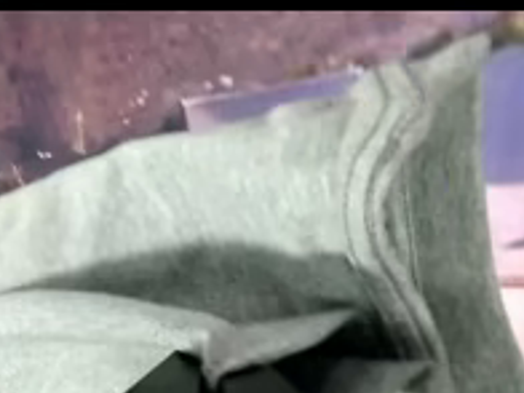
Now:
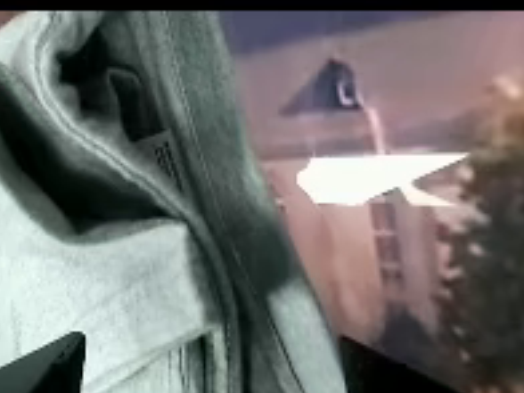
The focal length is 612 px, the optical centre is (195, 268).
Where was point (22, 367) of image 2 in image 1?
on the gripper
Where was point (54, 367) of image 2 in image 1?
on the gripper
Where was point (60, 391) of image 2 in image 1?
on the gripper
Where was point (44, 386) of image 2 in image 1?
on the gripper
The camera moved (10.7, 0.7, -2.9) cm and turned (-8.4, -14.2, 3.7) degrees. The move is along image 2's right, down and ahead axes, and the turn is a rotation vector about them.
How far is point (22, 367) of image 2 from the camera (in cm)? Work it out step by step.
Same point in image 1: it moves with the camera, so can't triangulate
Estimated depth ≈ 14.9 cm
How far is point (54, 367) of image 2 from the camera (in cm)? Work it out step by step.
Same point in image 1: it moves with the camera, so can't triangulate
Estimated depth ≈ 15.4 cm
